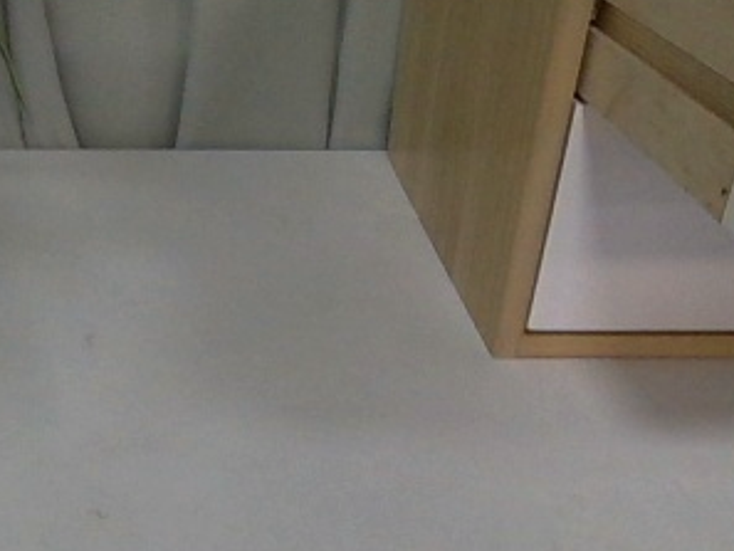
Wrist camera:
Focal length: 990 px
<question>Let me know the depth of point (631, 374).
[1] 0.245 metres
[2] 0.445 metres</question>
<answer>[2] 0.445 metres</answer>
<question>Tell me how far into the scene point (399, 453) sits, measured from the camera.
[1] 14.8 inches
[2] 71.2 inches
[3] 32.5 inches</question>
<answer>[1] 14.8 inches</answer>
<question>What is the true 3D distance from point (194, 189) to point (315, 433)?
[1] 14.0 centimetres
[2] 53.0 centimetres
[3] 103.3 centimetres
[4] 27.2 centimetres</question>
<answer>[4] 27.2 centimetres</answer>
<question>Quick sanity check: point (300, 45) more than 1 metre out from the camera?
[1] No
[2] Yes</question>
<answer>[1] No</answer>
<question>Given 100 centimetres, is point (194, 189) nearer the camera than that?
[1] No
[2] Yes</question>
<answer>[2] Yes</answer>
